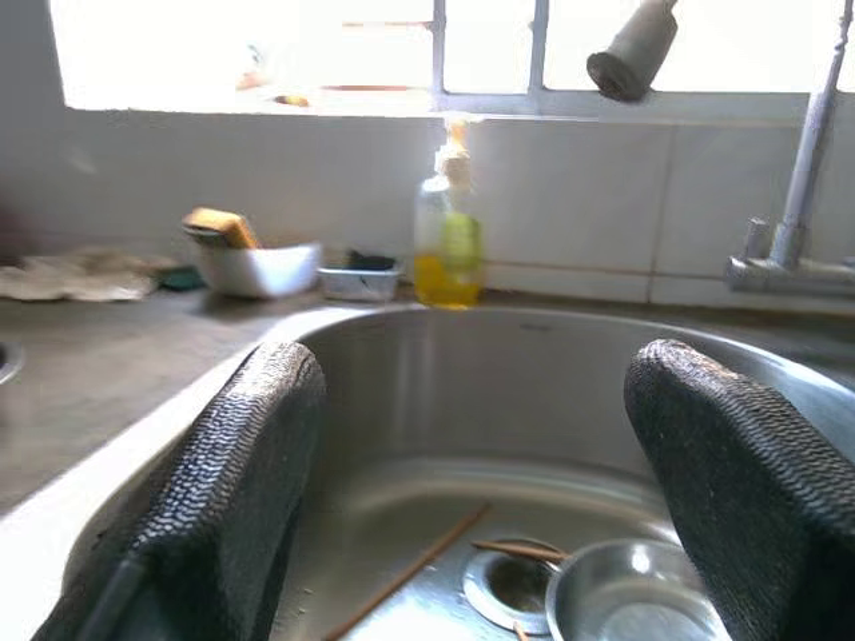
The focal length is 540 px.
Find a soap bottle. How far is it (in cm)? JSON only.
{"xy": [446, 223], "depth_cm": 54.4}
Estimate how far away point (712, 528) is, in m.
0.075
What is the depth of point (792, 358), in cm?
45.8
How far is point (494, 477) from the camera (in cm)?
58.3
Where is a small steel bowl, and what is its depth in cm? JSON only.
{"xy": [621, 590], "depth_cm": 45.6}
